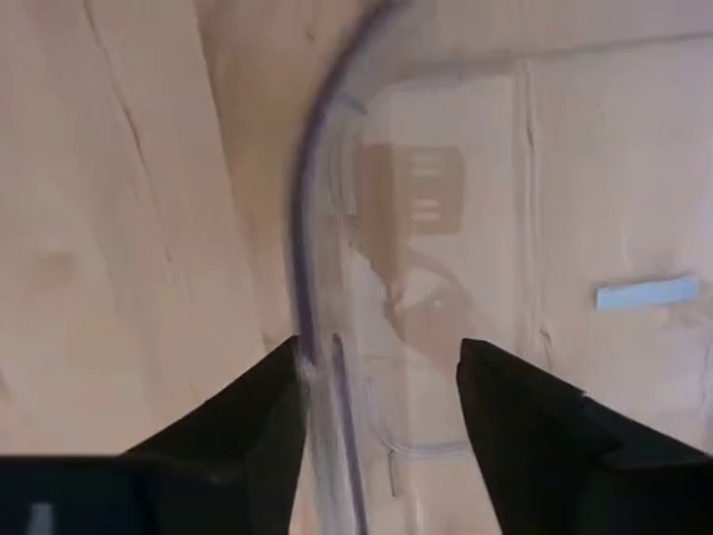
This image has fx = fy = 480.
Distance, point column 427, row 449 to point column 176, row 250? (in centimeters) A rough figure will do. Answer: 12 centimeters
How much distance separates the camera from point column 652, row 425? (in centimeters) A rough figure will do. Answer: 20 centimeters
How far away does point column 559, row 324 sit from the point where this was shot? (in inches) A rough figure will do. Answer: 7 inches
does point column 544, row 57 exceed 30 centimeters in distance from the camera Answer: no
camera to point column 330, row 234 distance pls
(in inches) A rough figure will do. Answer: 6 inches
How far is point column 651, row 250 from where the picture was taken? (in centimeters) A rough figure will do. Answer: 18 centimeters
